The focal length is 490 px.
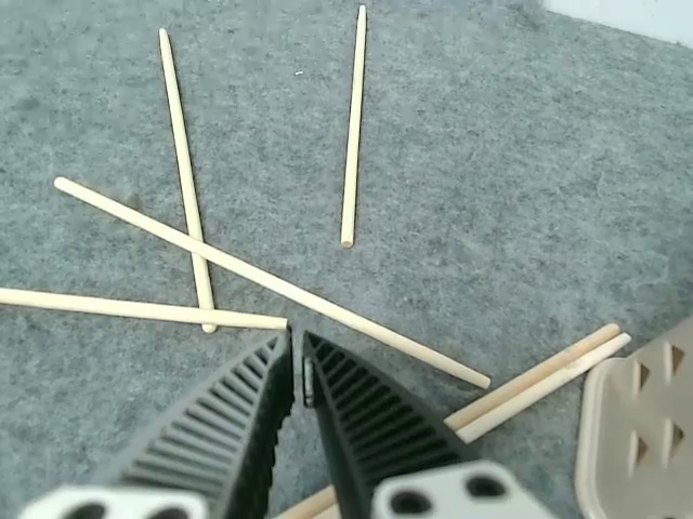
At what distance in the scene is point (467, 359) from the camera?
0.20 m

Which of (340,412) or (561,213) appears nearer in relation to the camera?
(340,412)

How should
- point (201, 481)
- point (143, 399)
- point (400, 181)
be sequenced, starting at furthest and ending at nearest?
1. point (400, 181)
2. point (143, 399)
3. point (201, 481)

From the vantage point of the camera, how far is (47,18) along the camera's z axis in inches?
10.77

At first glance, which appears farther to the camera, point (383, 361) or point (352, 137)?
point (352, 137)

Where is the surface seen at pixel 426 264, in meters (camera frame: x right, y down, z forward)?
(0.036, 0.001, 0.218)

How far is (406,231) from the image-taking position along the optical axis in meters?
0.23

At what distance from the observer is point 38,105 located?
0.24 metres

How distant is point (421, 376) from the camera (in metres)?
0.19

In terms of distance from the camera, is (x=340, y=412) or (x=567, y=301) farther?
(x=567, y=301)

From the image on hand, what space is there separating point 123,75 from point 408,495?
25.9cm

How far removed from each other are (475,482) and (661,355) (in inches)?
4.92

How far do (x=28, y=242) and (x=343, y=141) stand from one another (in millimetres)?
148

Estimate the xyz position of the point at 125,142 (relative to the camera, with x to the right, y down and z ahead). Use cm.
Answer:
(-10.4, -5.6, 23.2)

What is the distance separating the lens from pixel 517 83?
298 millimetres

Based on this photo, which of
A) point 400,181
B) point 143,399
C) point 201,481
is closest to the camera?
point 201,481

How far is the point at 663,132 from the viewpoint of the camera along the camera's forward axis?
291 mm

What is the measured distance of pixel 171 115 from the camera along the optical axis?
24.4cm

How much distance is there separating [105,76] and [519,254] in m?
0.23

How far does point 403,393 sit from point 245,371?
3.5 centimetres

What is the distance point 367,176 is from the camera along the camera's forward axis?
24.1 centimetres

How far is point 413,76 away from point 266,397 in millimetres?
239

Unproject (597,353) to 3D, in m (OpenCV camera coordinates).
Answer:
(0.103, 0.038, 0.202)
